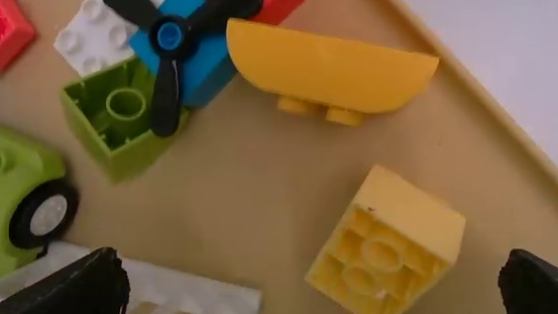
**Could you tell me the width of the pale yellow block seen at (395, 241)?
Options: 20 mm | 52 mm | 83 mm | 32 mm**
32 mm

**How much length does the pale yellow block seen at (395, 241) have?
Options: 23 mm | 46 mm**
46 mm

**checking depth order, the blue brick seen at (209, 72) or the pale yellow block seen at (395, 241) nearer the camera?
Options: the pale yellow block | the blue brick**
the pale yellow block

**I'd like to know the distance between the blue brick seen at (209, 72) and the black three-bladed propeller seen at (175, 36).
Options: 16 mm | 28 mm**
16 mm

